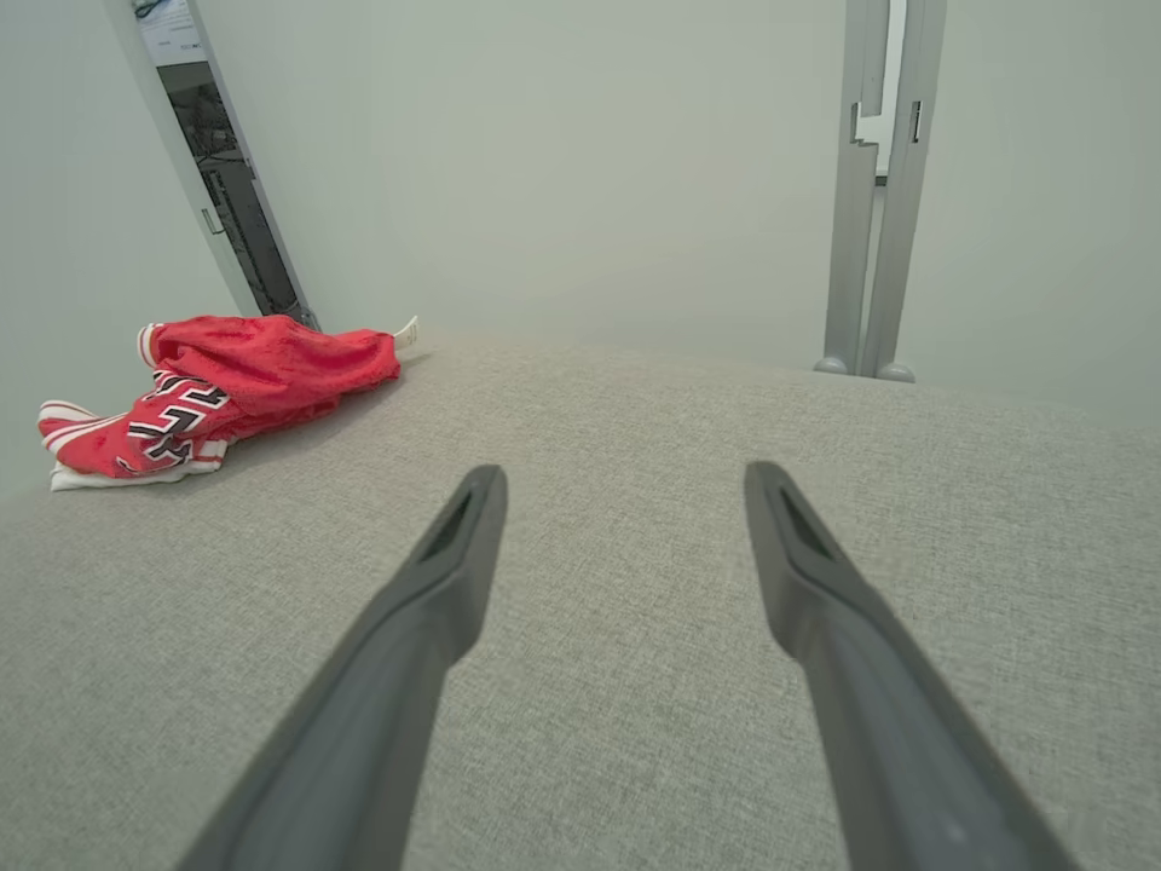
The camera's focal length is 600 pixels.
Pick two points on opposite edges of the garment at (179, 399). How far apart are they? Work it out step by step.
Real span ≈ 25.6 cm
Edges: (39, 419), (400, 368)
Span in the image = √((400 - 39)² + (419 - 368)²) = 365 px
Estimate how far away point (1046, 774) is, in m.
0.16
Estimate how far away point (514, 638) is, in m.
0.23
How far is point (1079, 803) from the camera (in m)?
0.16
